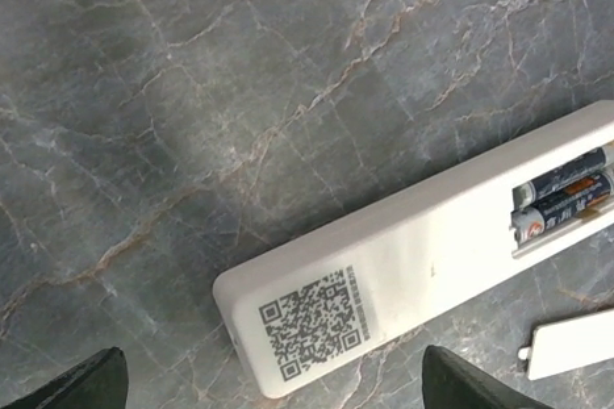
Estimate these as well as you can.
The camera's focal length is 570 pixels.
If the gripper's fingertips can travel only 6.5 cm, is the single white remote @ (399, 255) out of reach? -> Nope.
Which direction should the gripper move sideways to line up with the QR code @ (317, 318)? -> Right.
